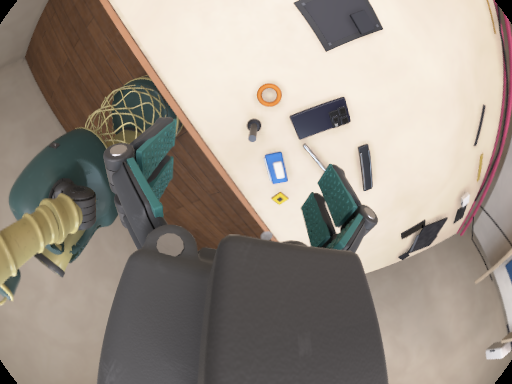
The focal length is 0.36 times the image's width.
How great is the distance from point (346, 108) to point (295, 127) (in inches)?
5.76

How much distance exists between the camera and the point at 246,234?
2127 millimetres

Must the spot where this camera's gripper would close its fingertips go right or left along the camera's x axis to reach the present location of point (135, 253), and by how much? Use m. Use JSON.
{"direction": "left", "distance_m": 0.027}

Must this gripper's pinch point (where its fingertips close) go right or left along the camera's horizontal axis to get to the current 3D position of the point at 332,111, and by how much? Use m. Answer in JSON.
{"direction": "right", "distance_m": 0.198}

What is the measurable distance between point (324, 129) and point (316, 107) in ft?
0.216

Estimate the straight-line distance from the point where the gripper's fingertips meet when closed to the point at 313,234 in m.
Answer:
0.069

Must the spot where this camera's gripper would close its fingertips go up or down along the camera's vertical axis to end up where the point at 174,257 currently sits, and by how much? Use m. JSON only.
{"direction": "down", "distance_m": 0.035}

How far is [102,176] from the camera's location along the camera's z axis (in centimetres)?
57.6

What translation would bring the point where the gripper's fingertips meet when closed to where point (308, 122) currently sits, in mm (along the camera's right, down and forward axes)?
(140, -161, 302)

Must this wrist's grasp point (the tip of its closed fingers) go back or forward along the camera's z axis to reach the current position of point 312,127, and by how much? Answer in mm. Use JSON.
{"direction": "forward", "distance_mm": 310}

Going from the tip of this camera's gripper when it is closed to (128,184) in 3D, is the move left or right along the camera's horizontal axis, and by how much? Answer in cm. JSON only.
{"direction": "left", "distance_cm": 4.4}

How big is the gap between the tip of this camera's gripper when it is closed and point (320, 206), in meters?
0.063

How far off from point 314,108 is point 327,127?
0.213ft

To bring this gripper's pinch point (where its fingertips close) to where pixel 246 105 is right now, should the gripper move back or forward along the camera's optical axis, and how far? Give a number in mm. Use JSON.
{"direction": "forward", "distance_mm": 289}

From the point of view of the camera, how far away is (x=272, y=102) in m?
0.407

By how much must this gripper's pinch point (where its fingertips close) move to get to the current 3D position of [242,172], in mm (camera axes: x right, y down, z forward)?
(-36, -43, 430)

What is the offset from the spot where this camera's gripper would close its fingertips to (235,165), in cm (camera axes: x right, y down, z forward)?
(-5.6, -6.3, 41.4)

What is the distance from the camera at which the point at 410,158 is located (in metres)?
0.479

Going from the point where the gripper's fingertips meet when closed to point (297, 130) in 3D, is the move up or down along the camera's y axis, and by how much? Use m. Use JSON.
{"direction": "up", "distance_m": 0.143}

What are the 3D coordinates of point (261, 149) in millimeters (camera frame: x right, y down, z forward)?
(15, -119, 508)
